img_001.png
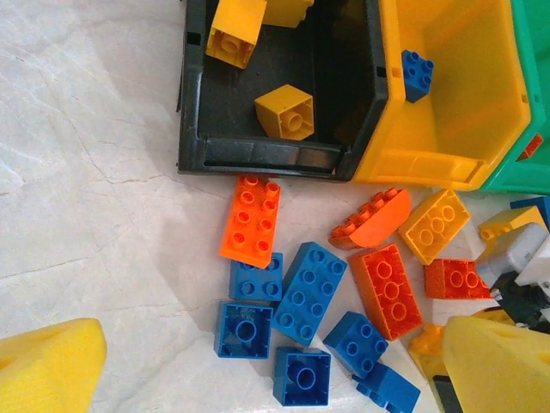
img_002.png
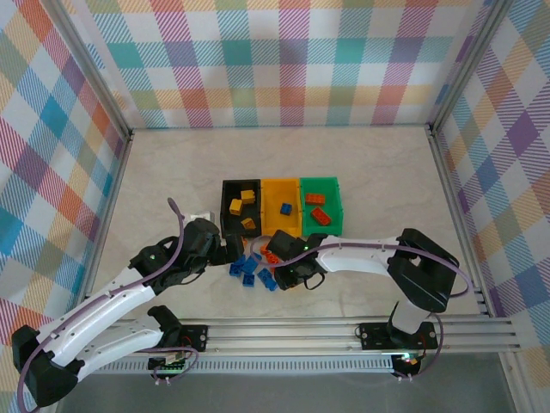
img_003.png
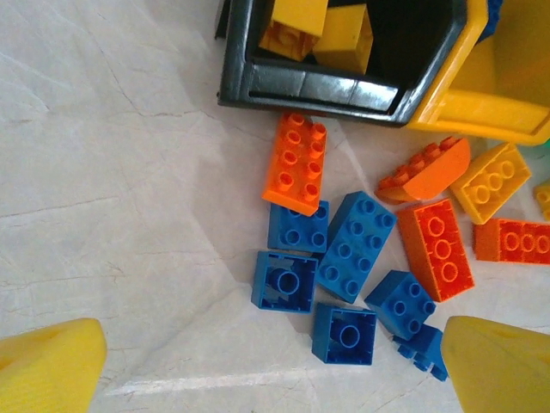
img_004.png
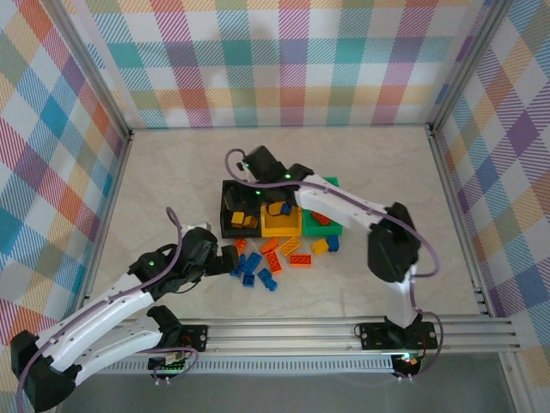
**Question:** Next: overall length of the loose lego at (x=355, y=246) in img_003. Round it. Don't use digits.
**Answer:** Six centimetres

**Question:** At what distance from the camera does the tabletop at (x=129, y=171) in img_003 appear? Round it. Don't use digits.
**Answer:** Nineteen centimetres

